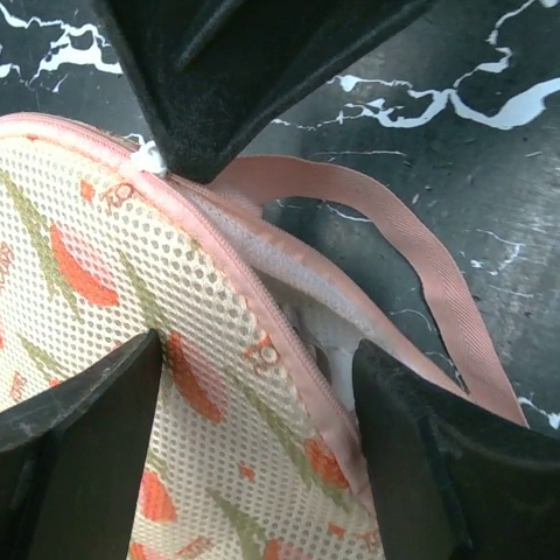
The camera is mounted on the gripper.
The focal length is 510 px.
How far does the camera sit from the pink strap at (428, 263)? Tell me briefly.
Maybe 20.9 cm.

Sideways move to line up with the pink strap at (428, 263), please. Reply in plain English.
7.1 cm right to line up with the pink strap at (428, 263).

